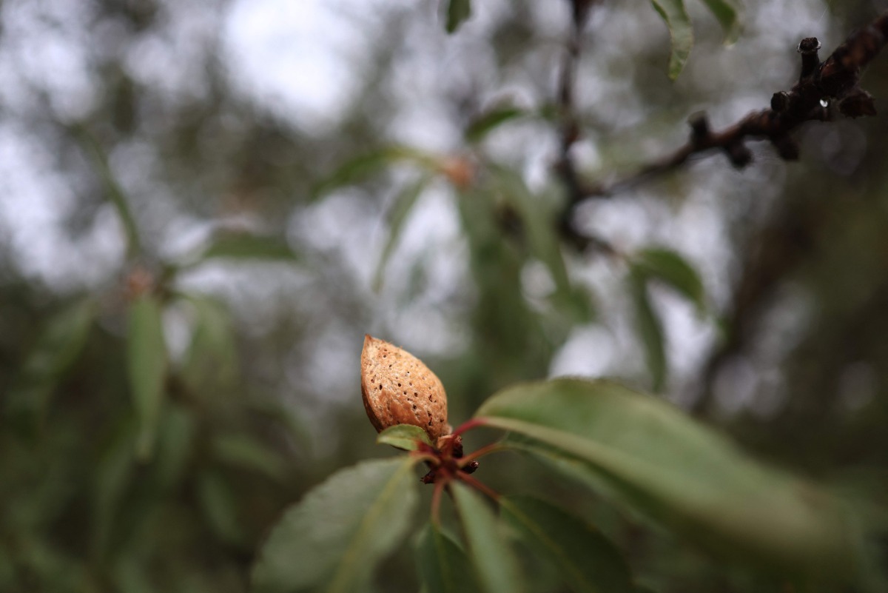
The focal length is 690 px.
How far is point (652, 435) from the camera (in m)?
0.142
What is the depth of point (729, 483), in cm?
13.0
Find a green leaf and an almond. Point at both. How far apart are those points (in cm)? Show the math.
Green leaf: pixel (678, 475), depth ≈ 13.4 cm
Almond: pixel (400, 390), depth ≈ 19.0 cm
Offset across the image ≈ 5.9 cm
Depth offset = 19.0 - 13.4 = 5.6 cm
Distance = √(offset across the image² + depth offset²) = √(5.9² + 5.6²) = 8.1 cm
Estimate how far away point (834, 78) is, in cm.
18.6
